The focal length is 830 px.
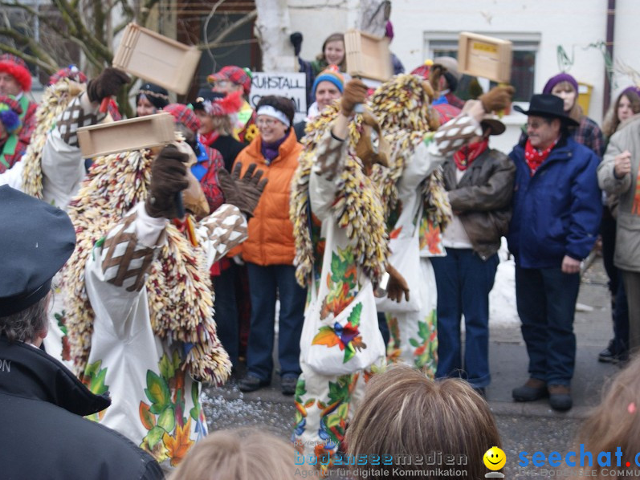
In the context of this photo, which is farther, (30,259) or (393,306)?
(393,306)

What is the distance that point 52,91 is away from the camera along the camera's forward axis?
14.7 feet

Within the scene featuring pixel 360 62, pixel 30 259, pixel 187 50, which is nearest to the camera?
pixel 30 259

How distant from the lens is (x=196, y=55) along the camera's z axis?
359 cm

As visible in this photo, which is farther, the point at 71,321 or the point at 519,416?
the point at 519,416

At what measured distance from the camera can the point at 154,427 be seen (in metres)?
3.28

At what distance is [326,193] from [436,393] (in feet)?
7.47

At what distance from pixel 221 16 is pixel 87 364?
30.0ft

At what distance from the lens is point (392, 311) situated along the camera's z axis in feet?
16.4

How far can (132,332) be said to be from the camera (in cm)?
323

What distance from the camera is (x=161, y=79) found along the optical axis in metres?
3.64

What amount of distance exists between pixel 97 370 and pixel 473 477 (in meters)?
1.90

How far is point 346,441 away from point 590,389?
4.09 m

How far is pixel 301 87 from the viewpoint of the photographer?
7330 millimetres

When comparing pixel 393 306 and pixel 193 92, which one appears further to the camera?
pixel 193 92

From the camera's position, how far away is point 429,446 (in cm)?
184

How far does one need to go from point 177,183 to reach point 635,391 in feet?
5.93

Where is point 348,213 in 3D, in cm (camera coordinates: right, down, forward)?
(14, -13, 415)

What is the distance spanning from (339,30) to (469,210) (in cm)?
643

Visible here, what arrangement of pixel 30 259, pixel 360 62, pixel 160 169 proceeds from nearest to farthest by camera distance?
pixel 30 259 < pixel 160 169 < pixel 360 62

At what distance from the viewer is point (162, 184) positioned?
2844mm

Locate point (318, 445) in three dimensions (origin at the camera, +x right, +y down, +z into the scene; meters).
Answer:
(-0.01, 1.09, 4.37)

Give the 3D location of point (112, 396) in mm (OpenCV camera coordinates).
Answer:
(-816, 613, 3243)
